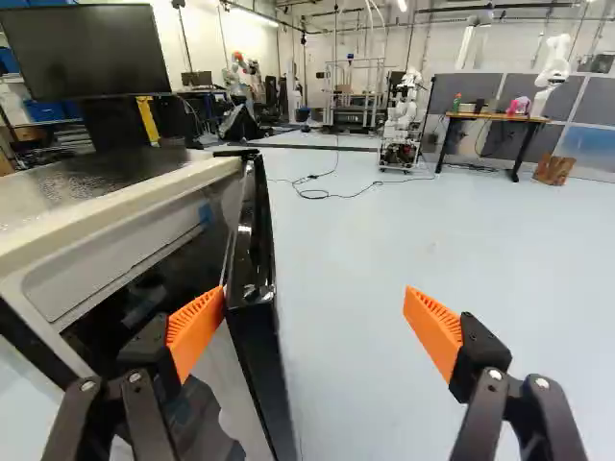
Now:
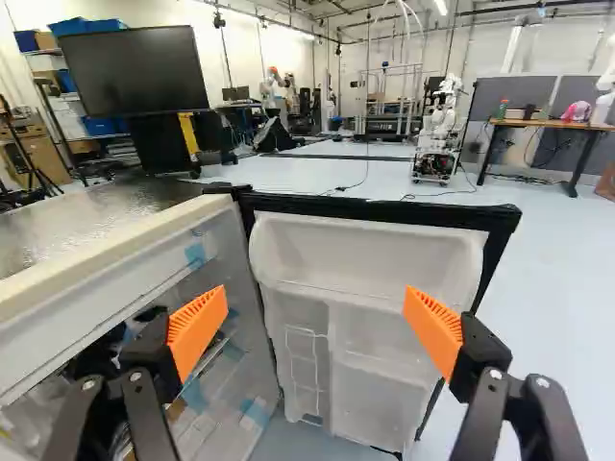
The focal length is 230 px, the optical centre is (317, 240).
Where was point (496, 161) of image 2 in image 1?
[451, 152]
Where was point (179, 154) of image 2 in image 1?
[139, 140]
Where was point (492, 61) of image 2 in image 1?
[447, 58]
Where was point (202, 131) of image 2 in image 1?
[163, 117]
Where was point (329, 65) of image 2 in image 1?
[294, 54]
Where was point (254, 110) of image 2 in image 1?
[217, 97]
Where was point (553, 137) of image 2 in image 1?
[499, 129]
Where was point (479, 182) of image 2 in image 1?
[437, 171]
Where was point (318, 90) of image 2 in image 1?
[284, 79]
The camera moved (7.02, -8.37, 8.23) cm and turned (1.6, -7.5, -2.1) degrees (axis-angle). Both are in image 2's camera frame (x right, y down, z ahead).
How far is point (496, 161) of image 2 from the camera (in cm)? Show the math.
Match in image 1: (451, 152)
Lens distortion: small
Without the rotation = (451, 152) rotated by (-1.6, 7.5, 2.1) degrees = (497, 157)
Shift in y = 157 − 161 = -4 px, too small to triangulate
Depth by eye ≈ 312.1 cm
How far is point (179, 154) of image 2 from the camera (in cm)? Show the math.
Match in image 1: (139, 140)
Lens distortion: small
Without the rotation = (139, 140) rotated by (-1.6, 7.5, 2.1) degrees = (188, 150)
Shift in x = 188 − 179 = 9 px, too small to triangulate
Depth by eye ≈ 355.8 cm
